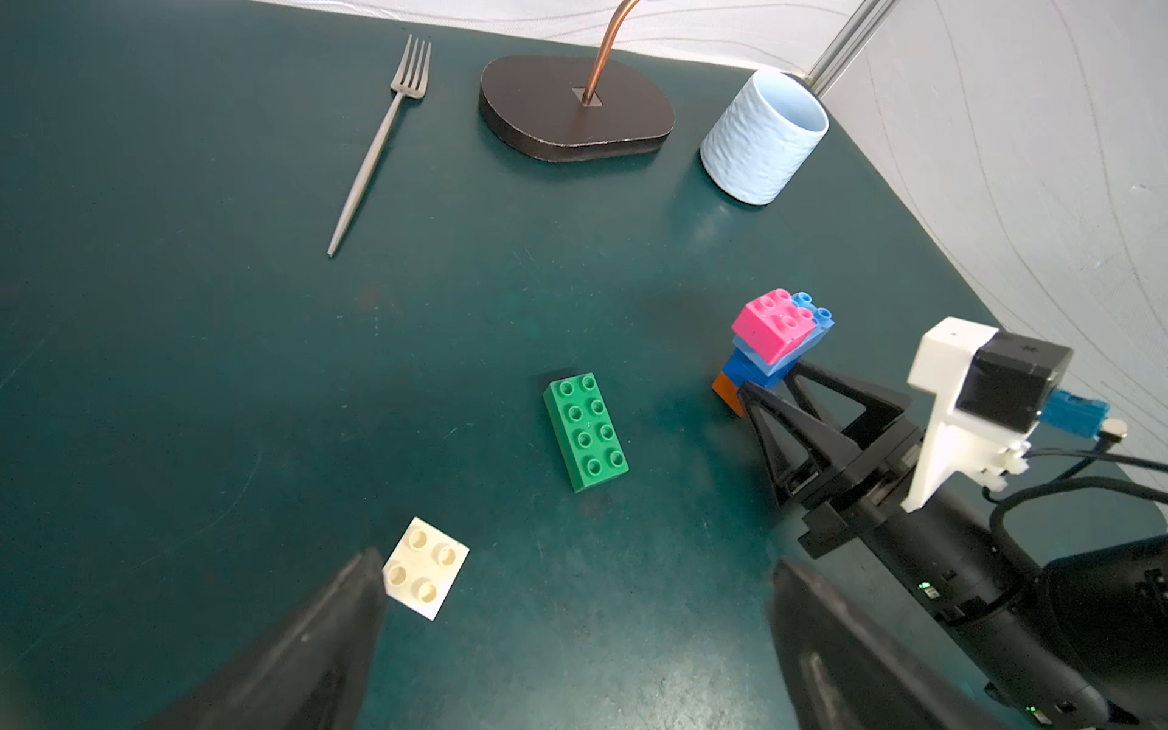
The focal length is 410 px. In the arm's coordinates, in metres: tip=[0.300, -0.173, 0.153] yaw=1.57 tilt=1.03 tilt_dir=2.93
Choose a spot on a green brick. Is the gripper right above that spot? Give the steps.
Green brick: at (586, 434)
Spot straight below the gripper: (488, 599)
Gap right in the picture ≈ 0.046 m
Gap up in the picture ≈ 0.081 m
Picture right, in the arm's axes = (cos(yaw), sin(yaw)) = (cos(1.57), sin(1.57)) = (0.001, 1.000)
Picture up, in the arm's axes = (-sin(yaw), cos(yaw)) = (-1.000, 0.001)
Move = gap right * picture right + gap up * picture up = 0.046 * (0.001, 1.000) + 0.081 * (-1.000, 0.001) = (-0.081, 0.046) m
Target = tip + move = (0.300, -0.173) + (-0.081, 0.046) = (0.219, -0.127) m
Distance to move = sqrt((-0.081)^2 + 0.046^2) = 0.093 m
Lined up (within 0.02 m)? 0.093 >= 0.02, so no
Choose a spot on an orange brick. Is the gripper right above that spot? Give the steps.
Orange brick: at (724, 386)
Spot straight below the gripper: (488, 599)
Gap right in the picture ≈ 0.159 m
Gap up in the picture ≈ 0.132 m
Picture right, in the arm's axes = (cos(yaw), sin(yaw)) = (cos(1.57), sin(1.57)) = (0.001, 1.000)
Picture up, in the arm's axes = (-sin(yaw), cos(yaw)) = (-1.000, 0.001)
Move = gap right * picture right + gap up * picture up = 0.159 * (0.001, 1.000) + 0.132 * (-1.000, 0.001) = (-0.132, 0.159) m
Target = tip + move = (0.300, -0.173) + (-0.132, 0.159) = (0.168, -0.014) m
Distance to move = sqrt((-0.132)^2 + 0.159^2) = 0.207 m
Lined up (within 0.02 m)? 0.207 >= 0.02, so no
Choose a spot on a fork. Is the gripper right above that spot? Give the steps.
Fork: at (411, 77)
Spot straight below the gripper: (488, 599)
Gap right in the picture ≈ -0.109 m
Gap up in the picture ≈ 0.372 m
Picture right, in the arm's axes = (cos(yaw), sin(yaw)) = (cos(1.57), sin(1.57)) = (0.001, 1.000)
Picture up, in the arm's axes = (-sin(yaw), cos(yaw)) = (-1.000, 0.001)
Move = gap right * picture right + gap up * picture up = -0.109 * (0.001, 1.000) + 0.372 * (-1.000, 0.001) = (-0.372, -0.109) m
Target = tip + move = (0.300, -0.173) + (-0.372, -0.109) = (-0.072, -0.282) m
Distance to move = sqrt((-0.372)^2 + (-0.109)^2) = 0.388 m
Lined up (within 0.02 m)? 0.388 >= 0.02, so no
